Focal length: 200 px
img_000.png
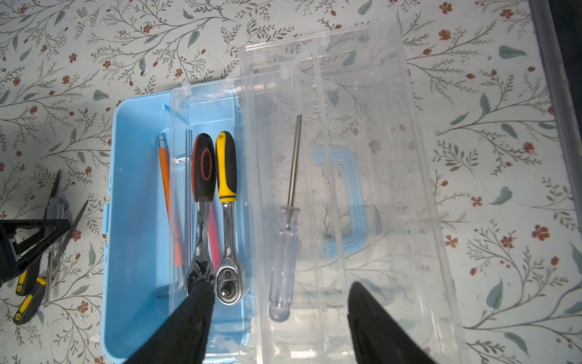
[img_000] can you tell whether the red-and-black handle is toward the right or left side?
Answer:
Left.
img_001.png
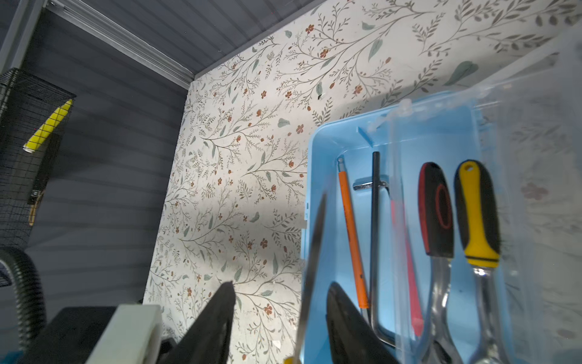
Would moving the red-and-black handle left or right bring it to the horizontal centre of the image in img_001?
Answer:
Left.
